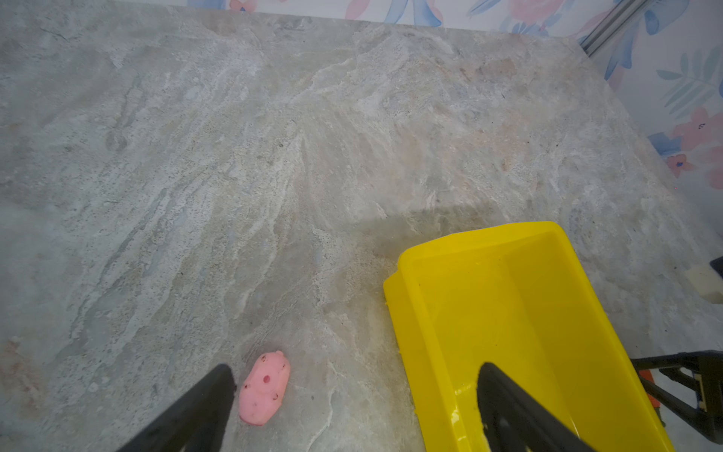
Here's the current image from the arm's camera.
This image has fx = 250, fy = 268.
Prompt: Tell me how far into the scene the pink pig toy sits, measured from the camera. Measure in m.
Response: 0.182 meters

Prompt: The pink pig toy less wide than 0.01 meters? Return a boolean.
Response: False

Prompt: How far apart are the pink pig toy at x=264, y=388 and the yellow bin at x=508, y=312 in real space, point to point? Measure in m.
Response: 0.251 meters

